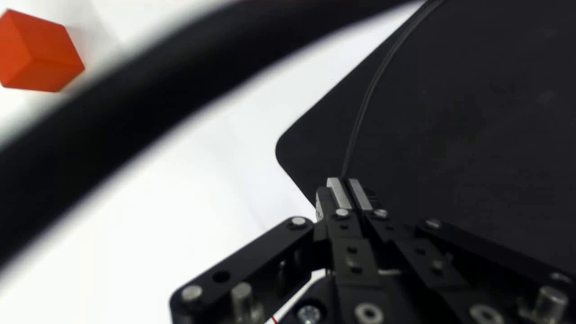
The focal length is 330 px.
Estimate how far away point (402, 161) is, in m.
0.249
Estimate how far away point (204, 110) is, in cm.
30.3
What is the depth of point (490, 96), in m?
0.225
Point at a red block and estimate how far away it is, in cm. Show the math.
Position in the image: (41, 62)
Edge pixels: (37, 90), (44, 20)
Span in the image = sqrt((44 - 37)**2 + (90 - 20)**2) = 70 px
True span ~ 7.0 cm
Distance from the camera = focal length * true span / span in the image = 330 * 7.0 / 70 = 33.0 cm
